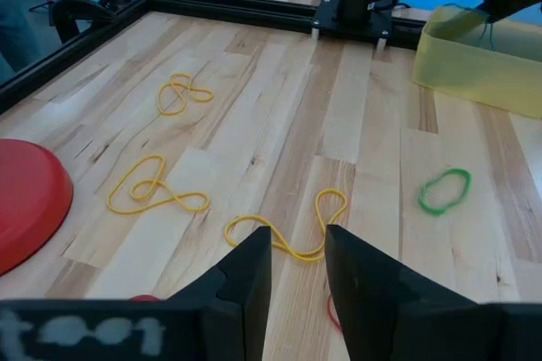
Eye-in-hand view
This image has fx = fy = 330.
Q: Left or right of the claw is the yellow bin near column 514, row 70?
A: right
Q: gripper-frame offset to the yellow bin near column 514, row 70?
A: 27.6 centimeters right / 5.2 centimeters up / 31.0 centimeters forward
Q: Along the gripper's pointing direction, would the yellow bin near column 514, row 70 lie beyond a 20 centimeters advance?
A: yes
